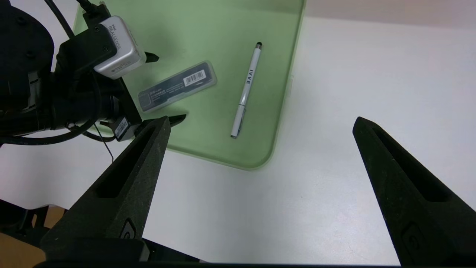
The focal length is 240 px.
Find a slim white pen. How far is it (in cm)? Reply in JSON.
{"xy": [250, 75], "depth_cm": 33.9}
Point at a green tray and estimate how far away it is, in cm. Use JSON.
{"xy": [194, 31], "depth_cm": 37.1}
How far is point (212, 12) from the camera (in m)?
0.366
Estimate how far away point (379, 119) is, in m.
0.303
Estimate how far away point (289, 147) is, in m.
0.327
